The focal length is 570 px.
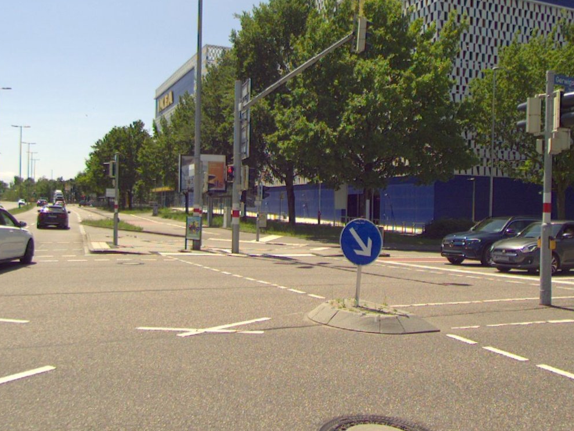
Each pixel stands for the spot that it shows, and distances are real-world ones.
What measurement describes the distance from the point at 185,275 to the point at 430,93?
30093 millimetres

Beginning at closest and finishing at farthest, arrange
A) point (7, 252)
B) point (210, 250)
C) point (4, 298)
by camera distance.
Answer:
point (4, 298)
point (7, 252)
point (210, 250)

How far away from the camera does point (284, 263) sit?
15691 millimetres

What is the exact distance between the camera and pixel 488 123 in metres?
34.0

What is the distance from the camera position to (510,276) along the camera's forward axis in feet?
43.8

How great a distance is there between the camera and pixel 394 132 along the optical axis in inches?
1293

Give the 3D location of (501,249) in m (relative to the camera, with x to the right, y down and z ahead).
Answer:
(5.85, 0.88, 15.97)

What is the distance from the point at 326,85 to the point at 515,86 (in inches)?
507

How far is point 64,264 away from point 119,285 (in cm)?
424

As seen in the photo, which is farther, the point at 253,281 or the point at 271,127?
the point at 271,127

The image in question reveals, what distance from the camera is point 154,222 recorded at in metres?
41.3

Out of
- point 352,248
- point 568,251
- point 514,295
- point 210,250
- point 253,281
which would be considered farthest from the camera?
point 210,250

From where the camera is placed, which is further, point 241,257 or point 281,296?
point 241,257

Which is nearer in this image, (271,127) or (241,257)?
(241,257)

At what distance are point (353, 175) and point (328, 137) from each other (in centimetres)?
405

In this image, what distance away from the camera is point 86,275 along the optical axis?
451 inches

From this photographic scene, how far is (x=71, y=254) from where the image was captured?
1665cm

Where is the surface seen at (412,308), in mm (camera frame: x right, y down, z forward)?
(1750, 1258, 8163)

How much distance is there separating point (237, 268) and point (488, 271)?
6457 millimetres

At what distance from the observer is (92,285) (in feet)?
32.5

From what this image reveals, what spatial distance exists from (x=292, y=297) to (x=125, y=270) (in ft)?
15.9

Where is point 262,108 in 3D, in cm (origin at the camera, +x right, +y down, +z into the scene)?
(-186, -764, 4240)

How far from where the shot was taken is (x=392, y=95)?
106ft
